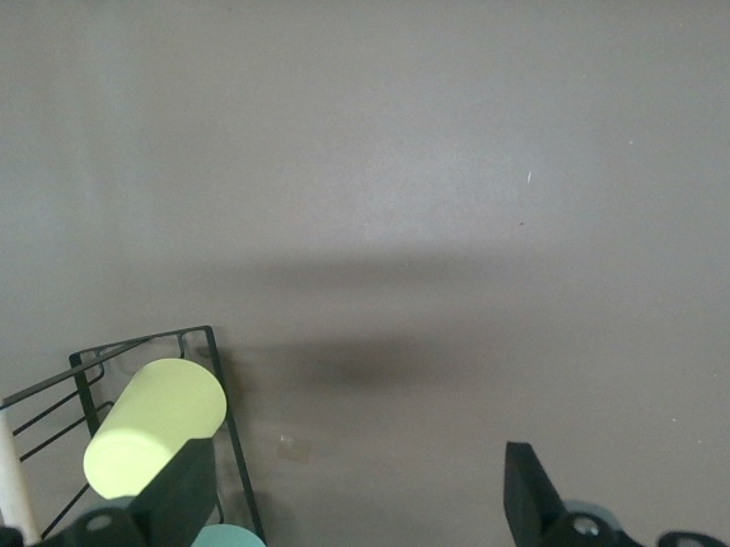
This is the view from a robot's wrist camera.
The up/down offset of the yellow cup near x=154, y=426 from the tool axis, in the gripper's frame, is 2.2 inches down.
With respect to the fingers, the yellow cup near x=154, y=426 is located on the left.
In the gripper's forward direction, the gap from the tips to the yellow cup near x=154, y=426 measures 5.7 inches.
